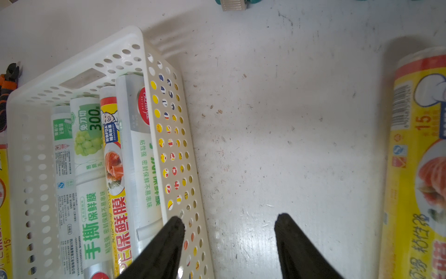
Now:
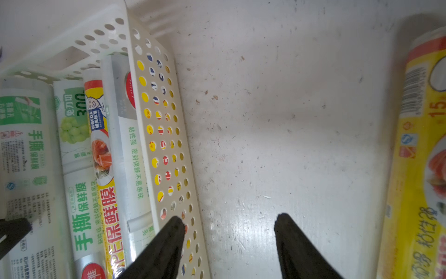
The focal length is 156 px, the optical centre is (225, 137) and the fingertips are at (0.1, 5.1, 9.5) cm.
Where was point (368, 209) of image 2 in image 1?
[366, 216]
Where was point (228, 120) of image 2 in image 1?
[232, 132]
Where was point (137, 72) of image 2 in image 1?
[151, 92]
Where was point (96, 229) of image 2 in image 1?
[104, 238]
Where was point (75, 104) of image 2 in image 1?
[88, 119]
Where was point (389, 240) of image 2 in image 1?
[388, 247]
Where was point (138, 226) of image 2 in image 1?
[147, 234]
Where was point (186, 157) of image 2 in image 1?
[193, 168]
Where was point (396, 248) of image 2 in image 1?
[394, 255]
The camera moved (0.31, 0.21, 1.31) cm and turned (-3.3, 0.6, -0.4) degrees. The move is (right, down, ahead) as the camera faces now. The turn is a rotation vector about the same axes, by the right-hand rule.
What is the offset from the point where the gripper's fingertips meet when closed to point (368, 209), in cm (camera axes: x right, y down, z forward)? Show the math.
In image 1: (366, 216)
Lens distortion: small
Without the rotation = (366, 216) rotated by (3.3, -0.6, 0.4) degrees = (359, 205)
Shift in x = 359 - 368 = -9 px, too small to triangulate
Depth by eye ~ 15.6 cm
Right of the camera ~ 14.3 cm
Down from the camera ~ 6.7 cm
From the fingertips = (right, down, depth) - fingertips = (14.3, 6.7, 15.6) - (0.1, 5.1, 9.5) = (14.2, 1.6, 6.1) cm
Would the fingertips close on that exact spot? no
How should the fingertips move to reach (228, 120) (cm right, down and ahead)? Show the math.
In image 1: (232, 132)
Lens distortion: small
Without the rotation = (232, 132) rotated by (3.3, -0.6, 0.4) degrees = (230, 123)
Shift in y = 123 - 120 = 3 px, too small to triangulate
Depth by eye ~ 19.5 cm
Right of the camera = (x - centre x) * depth / focal length = (228 - 225) * 19.5 / 156 = 0.4 cm
Down from the camera = (y - centre y) * depth / focal length = (120 - 137) * 19.5 / 156 = -2.1 cm
From the fingertips = (right, down, depth) - fingertips = (0.4, -2.1, 19.5) - (0.1, 5.1, 9.5) = (0.3, -7.2, 10.0) cm
Would the fingertips close on that exact spot? no
